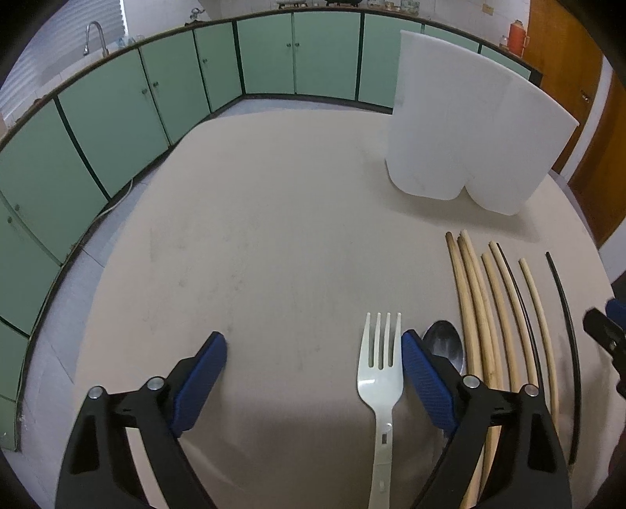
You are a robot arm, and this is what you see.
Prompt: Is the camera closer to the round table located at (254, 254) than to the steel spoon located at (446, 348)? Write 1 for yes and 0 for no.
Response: 0

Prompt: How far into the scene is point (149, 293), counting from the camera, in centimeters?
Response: 12.9 centimeters

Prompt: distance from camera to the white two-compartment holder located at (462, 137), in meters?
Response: 0.120 meters

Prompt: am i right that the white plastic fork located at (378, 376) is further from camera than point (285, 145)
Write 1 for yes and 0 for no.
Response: 0

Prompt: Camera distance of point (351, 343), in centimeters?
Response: 11.6 centimeters

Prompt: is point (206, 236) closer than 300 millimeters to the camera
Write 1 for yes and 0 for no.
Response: 1

